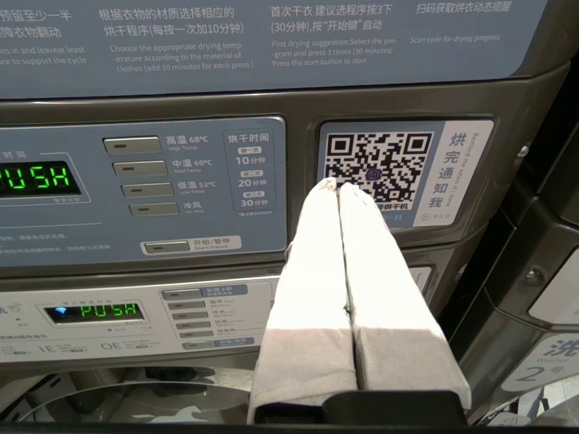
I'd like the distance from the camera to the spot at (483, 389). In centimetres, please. It's roughly 50.0 centimetres from the lens.
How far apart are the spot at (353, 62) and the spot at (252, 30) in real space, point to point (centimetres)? Just about 4.8 centimetres.
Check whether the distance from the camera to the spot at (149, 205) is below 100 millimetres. No.
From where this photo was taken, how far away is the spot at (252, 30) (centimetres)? Looks like 16.9 centimetres.
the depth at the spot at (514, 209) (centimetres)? Maybe 35.7 centimetres.
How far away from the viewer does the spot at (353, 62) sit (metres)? 0.182 metres, roughly.
